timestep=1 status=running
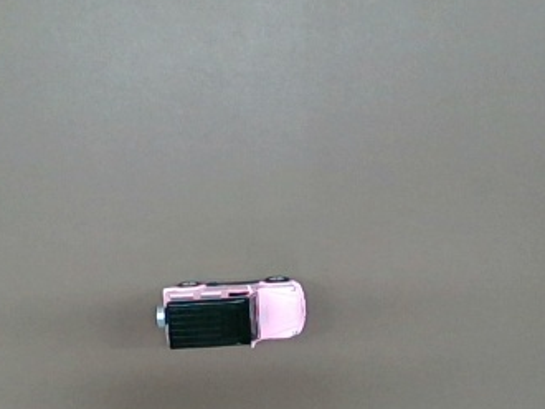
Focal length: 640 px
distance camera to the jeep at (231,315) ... 534 millimeters
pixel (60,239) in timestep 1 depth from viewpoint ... 567 millimeters
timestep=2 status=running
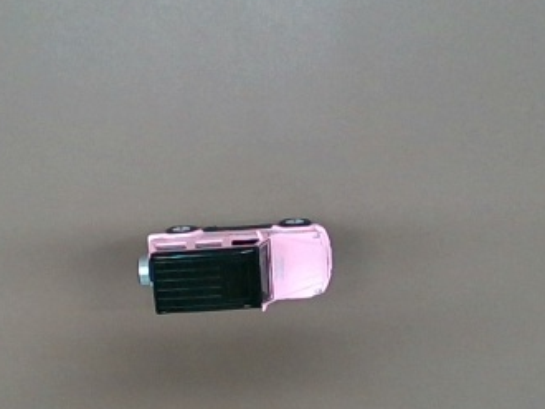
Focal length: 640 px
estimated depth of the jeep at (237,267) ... 407 millimeters
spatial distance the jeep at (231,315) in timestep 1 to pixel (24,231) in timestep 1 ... 205 millimeters
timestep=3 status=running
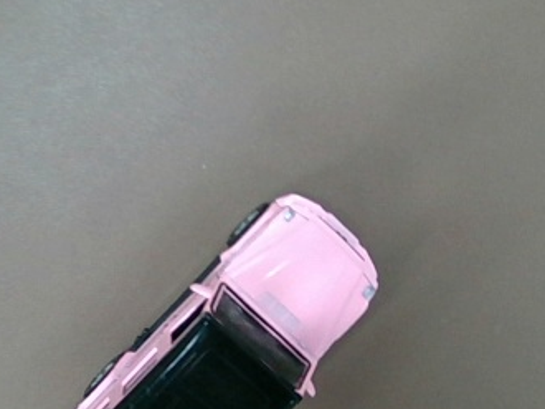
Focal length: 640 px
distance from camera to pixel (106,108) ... 235 millimeters
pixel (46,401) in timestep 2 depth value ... 470 millimeters
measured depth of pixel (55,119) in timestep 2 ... 431 millimeters
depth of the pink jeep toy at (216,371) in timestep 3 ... 197 millimeters
